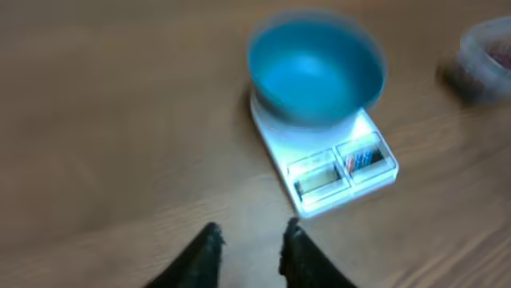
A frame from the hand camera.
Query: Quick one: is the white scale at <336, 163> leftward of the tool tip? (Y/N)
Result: N
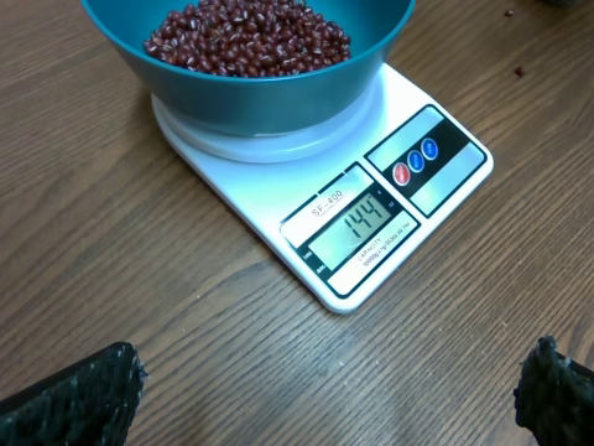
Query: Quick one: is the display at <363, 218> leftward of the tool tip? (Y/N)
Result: N
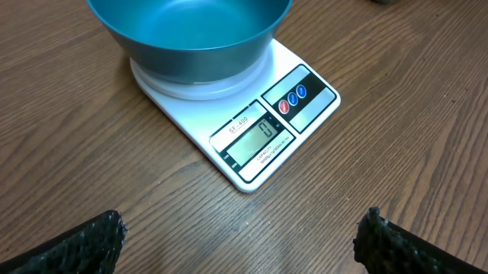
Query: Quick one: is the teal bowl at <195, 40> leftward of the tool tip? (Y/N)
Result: Y
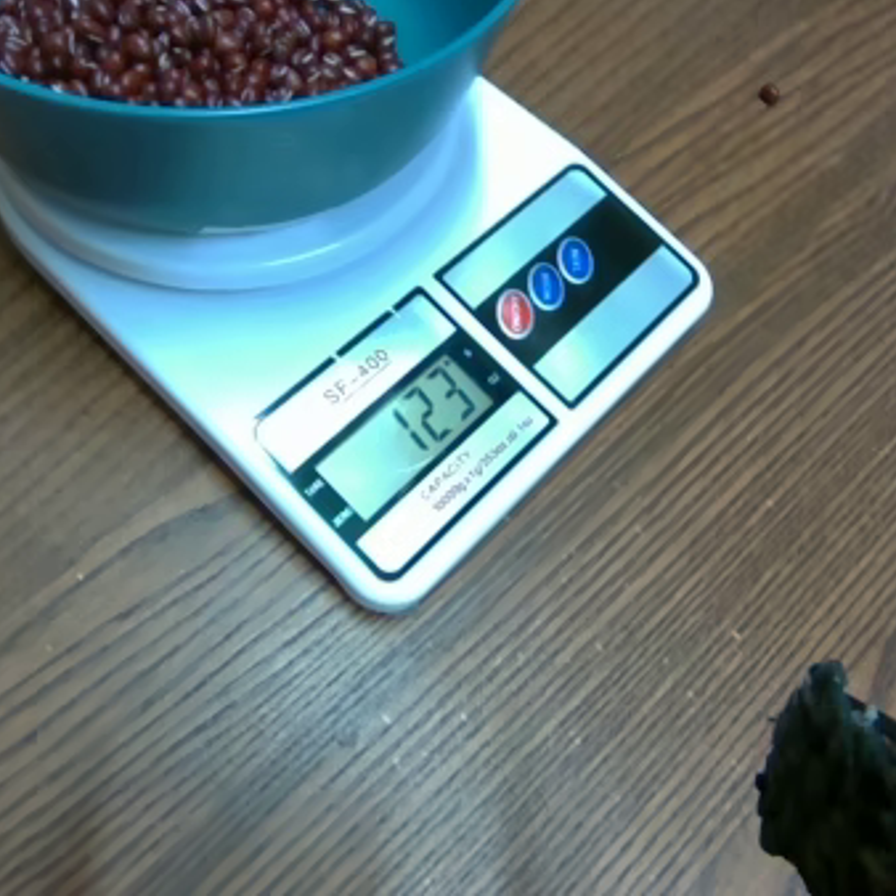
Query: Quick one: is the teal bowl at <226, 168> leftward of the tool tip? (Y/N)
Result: Y
